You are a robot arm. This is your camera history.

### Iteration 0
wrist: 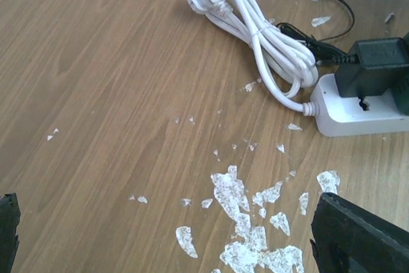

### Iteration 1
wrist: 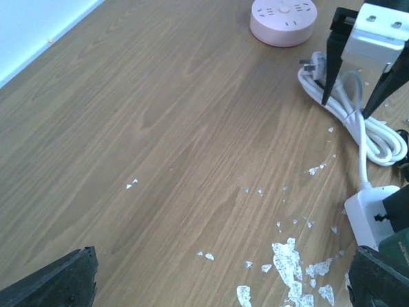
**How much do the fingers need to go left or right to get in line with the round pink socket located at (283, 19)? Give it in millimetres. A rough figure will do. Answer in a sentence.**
For the fingers to line up with the round pink socket located at (283, 19), the hand should shift 95 mm right.

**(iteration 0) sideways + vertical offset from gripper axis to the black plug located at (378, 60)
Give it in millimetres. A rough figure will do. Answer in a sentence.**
The end effector points straight at the black plug located at (378, 60) after shifting 158 mm right and 2 mm up.

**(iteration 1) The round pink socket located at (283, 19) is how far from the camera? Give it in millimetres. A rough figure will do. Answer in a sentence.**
The round pink socket located at (283, 19) has a depth from the camera of 401 mm.

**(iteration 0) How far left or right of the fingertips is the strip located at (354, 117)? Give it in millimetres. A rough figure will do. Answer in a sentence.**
Compared with the fingertips, the strip located at (354, 117) sits off to the side by 160 mm right.

